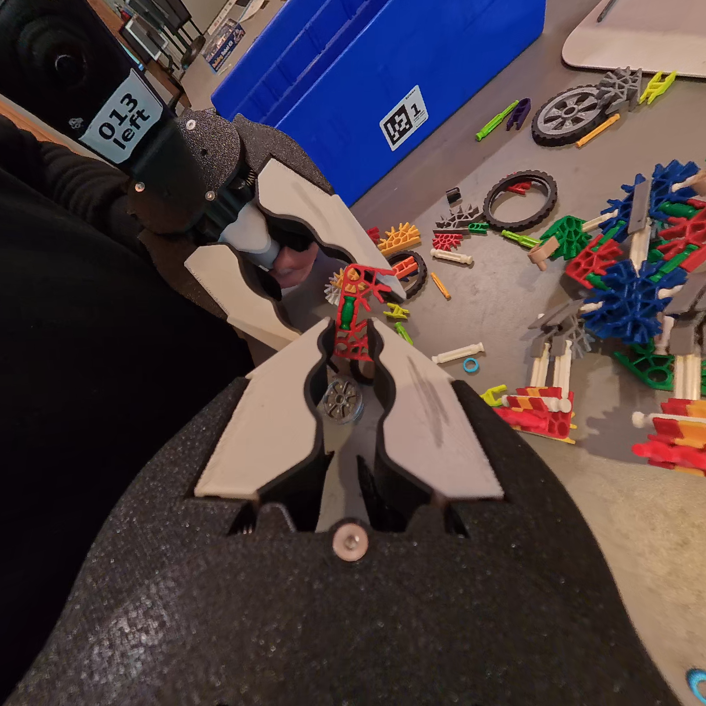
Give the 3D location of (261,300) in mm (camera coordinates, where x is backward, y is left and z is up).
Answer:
(-153, 47, 27)

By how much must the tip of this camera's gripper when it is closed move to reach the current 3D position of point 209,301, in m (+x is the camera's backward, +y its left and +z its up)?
(-0.005, 0.077, 0.012)

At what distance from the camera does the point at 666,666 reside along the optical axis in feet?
0.37

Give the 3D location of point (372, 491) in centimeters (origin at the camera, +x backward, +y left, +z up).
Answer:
(-19.7, -1.3, -9.2)

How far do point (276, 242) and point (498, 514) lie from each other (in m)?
0.20

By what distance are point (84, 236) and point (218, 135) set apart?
158 mm

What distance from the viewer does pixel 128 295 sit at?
0.773 ft

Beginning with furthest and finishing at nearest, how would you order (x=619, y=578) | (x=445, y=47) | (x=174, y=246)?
(x=445, y=47), (x=174, y=246), (x=619, y=578)

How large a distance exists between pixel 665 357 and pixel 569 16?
29.8 centimetres

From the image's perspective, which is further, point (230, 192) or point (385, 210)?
point (385, 210)

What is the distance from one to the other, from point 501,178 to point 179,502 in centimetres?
27.6

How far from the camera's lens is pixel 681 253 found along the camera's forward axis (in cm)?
12.3

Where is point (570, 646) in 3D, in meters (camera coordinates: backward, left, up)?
(-0.041, -0.030, -0.040)

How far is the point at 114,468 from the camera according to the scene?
0.19m

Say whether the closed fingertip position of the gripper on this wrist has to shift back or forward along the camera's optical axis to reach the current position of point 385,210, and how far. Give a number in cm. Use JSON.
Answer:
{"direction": "forward", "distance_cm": 12.8}

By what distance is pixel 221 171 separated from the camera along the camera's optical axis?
6.13 inches

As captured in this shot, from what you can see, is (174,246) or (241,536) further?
(174,246)

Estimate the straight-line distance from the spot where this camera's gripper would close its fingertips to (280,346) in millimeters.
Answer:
40

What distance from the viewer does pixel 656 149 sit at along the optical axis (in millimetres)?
176

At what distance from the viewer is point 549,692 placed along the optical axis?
0.122 ft

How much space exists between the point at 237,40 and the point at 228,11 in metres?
0.90

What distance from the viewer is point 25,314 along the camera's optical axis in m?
0.18

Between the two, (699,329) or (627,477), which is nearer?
(699,329)

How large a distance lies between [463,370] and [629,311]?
8.6cm

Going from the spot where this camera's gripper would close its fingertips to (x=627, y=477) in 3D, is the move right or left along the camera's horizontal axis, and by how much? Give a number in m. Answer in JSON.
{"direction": "right", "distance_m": 0.126}

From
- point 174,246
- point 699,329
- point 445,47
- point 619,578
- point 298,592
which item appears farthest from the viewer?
point 445,47

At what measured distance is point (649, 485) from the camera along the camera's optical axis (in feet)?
0.43
